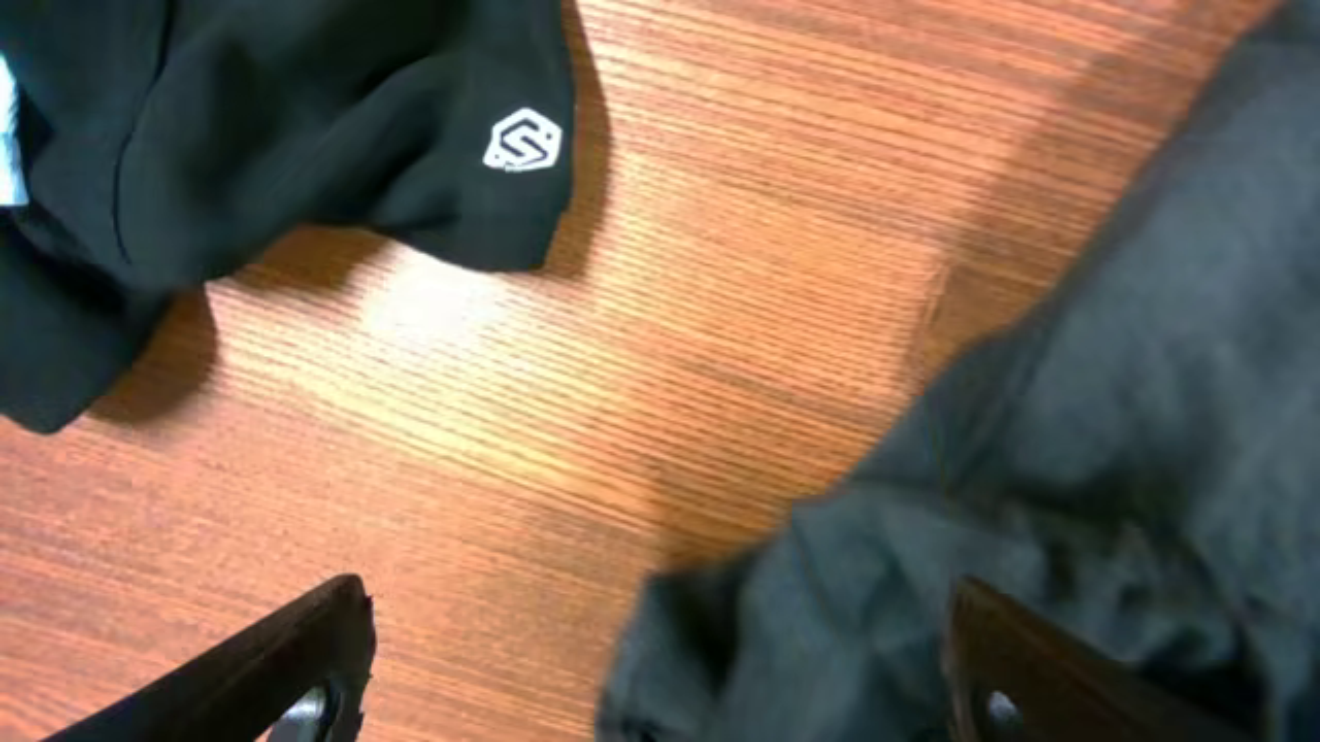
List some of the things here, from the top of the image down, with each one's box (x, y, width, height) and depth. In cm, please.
1. black garment: [0, 0, 573, 431]; 14.6 cm
2. black garment: [598, 0, 722, 742]; 17.4 cm

